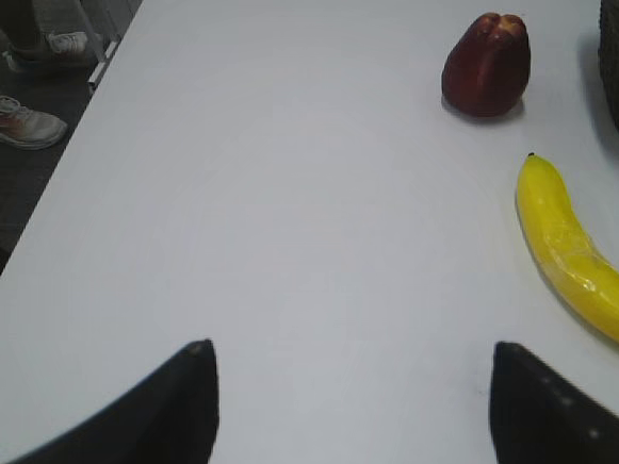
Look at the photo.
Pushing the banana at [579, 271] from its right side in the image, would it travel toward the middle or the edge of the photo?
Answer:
the middle
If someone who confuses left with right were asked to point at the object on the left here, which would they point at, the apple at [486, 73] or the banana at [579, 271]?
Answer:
the banana
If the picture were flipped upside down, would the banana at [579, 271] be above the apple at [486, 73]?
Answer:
yes
